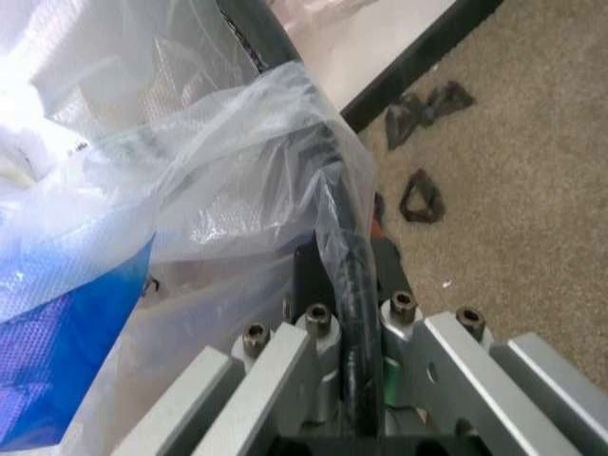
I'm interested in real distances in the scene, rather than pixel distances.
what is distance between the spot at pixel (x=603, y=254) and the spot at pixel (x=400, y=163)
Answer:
24.2 cm
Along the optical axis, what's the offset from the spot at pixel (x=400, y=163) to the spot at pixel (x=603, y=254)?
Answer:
-16.8 cm
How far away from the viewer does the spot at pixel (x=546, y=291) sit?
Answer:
32.3 cm
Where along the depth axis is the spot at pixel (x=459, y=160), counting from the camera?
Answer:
41.2 cm
